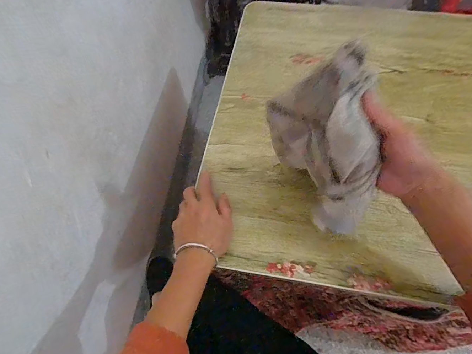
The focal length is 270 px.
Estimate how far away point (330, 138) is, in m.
0.27
